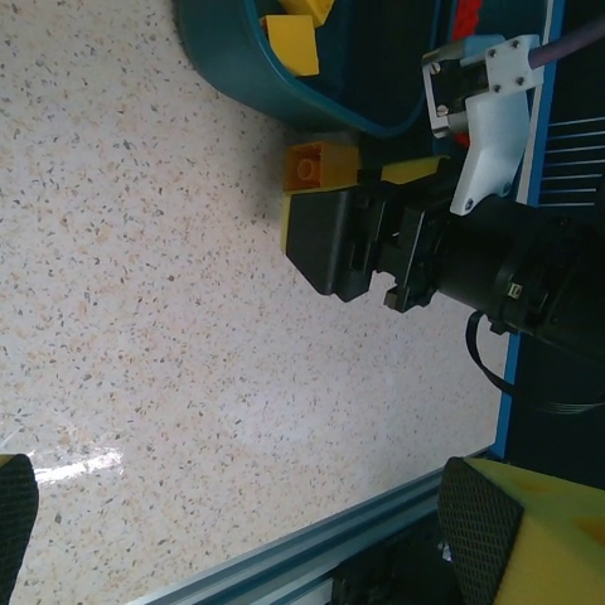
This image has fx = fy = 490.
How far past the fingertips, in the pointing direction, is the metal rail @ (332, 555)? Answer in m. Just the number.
0.207
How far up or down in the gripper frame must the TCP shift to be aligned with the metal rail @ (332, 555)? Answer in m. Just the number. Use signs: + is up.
-0.309
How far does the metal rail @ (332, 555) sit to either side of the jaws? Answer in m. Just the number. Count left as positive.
-0.082
